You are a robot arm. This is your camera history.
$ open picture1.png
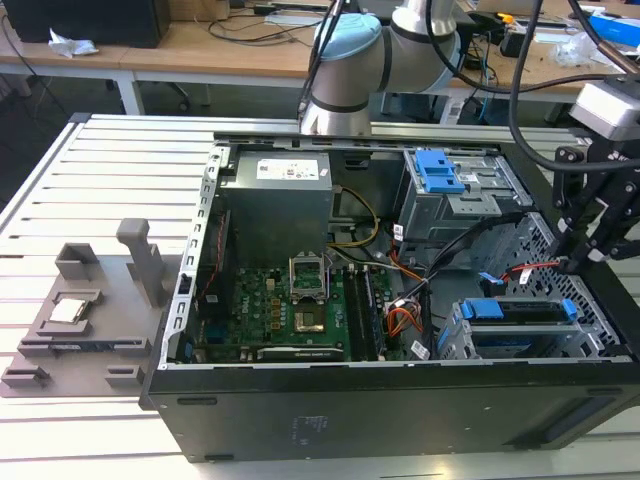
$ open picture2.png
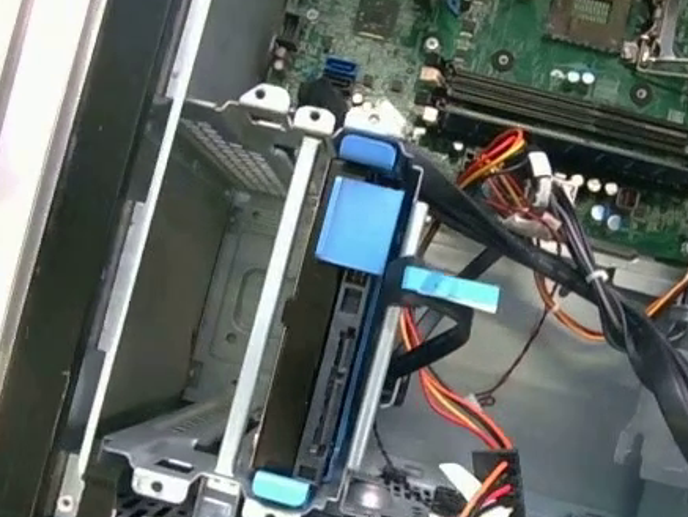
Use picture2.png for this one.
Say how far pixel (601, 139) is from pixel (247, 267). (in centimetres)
20.0 centimetres
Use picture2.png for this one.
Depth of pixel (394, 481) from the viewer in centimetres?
32.0 centimetres
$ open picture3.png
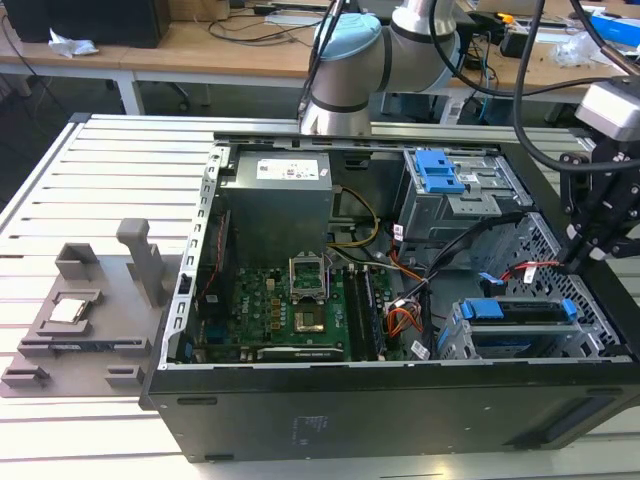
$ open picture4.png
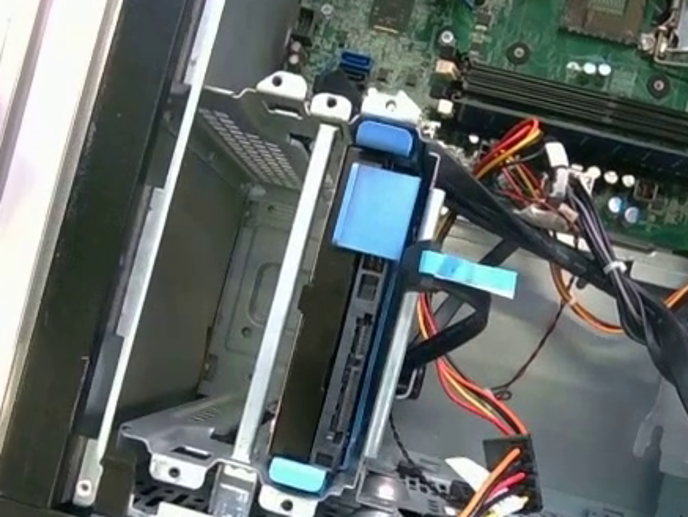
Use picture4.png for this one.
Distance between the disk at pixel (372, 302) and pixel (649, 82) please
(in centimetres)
22.8 centimetres
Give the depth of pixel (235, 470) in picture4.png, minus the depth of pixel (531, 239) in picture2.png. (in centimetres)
-9.6 centimetres
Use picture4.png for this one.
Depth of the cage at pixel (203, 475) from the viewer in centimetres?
18.6 centimetres
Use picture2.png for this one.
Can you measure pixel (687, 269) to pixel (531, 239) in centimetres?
10.7 centimetres
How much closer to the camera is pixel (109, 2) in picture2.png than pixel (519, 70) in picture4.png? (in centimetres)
15.0 centimetres
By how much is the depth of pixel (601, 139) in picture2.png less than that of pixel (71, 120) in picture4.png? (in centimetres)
5.1 centimetres
